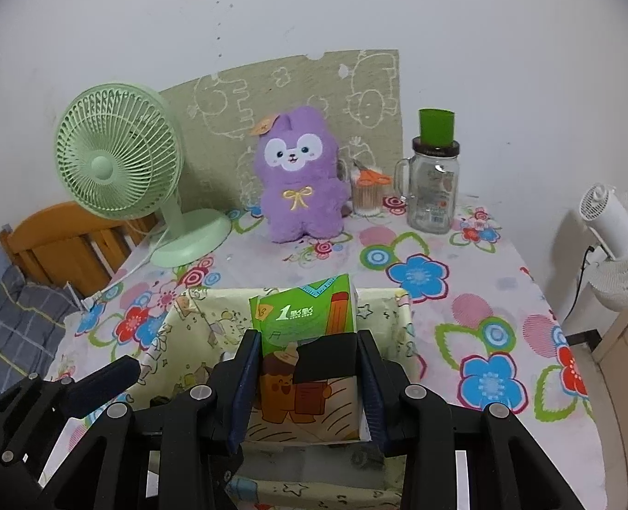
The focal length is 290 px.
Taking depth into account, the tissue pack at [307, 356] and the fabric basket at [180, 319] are 6.6 in apart.
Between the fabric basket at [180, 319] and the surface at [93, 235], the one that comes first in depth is the fabric basket at [180, 319].
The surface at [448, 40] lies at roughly 13.4 in from the camera.
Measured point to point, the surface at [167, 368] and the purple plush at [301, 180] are 12.2 in apart.
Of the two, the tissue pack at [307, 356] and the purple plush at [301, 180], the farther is the purple plush.
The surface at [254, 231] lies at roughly 19.4 in from the camera.
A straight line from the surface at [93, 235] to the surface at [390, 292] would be 30.8 in long.
